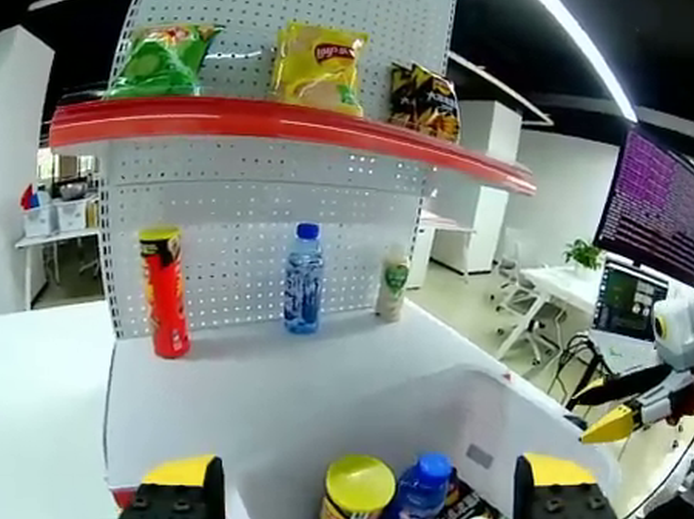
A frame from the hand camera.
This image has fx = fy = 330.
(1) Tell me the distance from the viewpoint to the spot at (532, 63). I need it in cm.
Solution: about 286.5 cm
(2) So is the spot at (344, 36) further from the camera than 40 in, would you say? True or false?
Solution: false
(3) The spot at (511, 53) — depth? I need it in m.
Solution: about 2.845 m
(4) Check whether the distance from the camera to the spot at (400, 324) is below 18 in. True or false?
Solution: false
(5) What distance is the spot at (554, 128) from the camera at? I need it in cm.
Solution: about 420.0 cm
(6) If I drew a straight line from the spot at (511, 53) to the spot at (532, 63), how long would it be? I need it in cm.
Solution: about 30.1 cm
